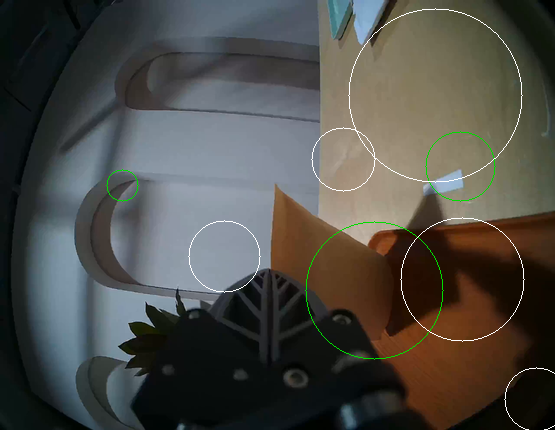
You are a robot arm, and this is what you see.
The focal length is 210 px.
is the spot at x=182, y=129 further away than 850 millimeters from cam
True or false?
true
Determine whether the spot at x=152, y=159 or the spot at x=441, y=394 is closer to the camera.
the spot at x=441, y=394
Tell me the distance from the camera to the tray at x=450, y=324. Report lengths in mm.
132 millimeters
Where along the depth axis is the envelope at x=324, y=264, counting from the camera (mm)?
143 millimeters
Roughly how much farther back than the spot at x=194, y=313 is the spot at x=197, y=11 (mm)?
1605 millimeters
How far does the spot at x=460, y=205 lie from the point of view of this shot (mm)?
143 millimeters
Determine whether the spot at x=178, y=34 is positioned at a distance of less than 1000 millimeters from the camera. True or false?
false
